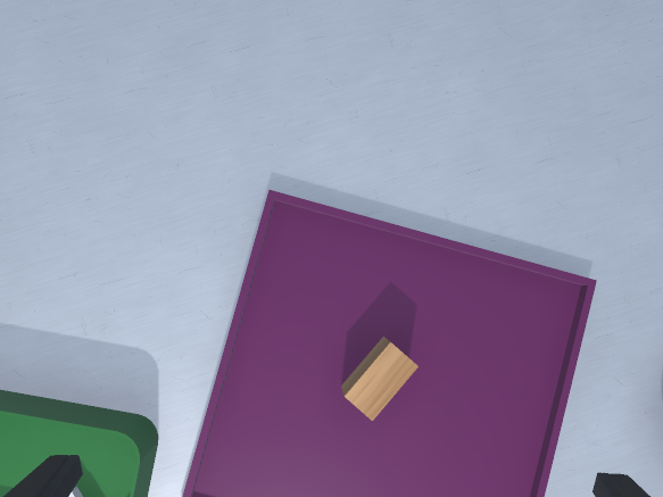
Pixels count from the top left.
lens-to-tray at pixel column 440, row 422 distance (cm): 41.3
camera depth of the block at pixel column 378, row 378 (cm): 37.6
depth reading for pixel column 594, row 328 (cm): 42.6
distance from camera to pixel column 475, row 64 (cm): 43.4
